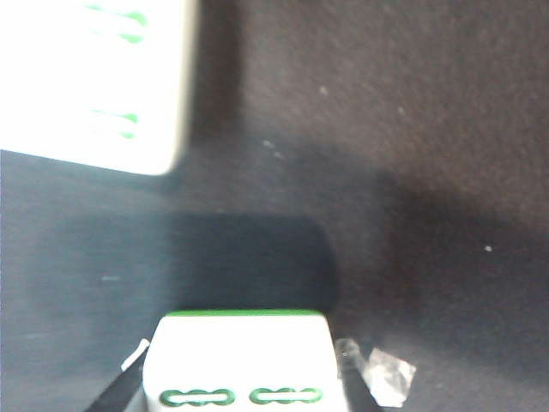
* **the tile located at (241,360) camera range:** 9.0 centimetres
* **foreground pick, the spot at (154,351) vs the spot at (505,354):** the spot at (154,351)
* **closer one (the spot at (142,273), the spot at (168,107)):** the spot at (168,107)
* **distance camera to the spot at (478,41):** 8.6 centimetres
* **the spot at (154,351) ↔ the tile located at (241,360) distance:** 2.0 centimetres
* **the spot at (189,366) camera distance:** 8.9 centimetres
